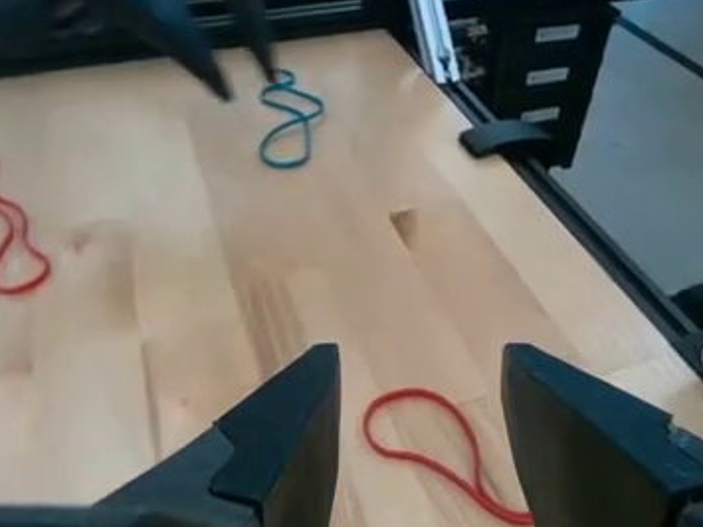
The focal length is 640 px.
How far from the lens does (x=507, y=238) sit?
0.350m

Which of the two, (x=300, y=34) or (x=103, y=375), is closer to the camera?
(x=103, y=375)

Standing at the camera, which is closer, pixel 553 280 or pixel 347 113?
pixel 553 280

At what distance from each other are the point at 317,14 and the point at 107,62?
0.173 meters

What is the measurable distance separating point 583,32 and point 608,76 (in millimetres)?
1849

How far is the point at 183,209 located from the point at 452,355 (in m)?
0.179

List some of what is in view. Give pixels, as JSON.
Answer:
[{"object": "red rubber band", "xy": [444, 448]}]

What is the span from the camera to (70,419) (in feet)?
0.865

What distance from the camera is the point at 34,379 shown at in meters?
0.280

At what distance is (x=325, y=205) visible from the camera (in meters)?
0.371

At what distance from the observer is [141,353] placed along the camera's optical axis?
0.952 feet

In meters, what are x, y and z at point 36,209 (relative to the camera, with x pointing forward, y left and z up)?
(0.370, 0.180, 0.031)

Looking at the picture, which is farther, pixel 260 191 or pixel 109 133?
pixel 109 133

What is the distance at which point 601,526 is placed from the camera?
72mm

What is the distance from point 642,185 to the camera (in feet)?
5.758

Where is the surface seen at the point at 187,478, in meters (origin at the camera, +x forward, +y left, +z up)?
(0.063, 0.016, -0.021)

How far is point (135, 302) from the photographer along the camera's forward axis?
31.4cm

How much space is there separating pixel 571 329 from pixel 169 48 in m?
0.244
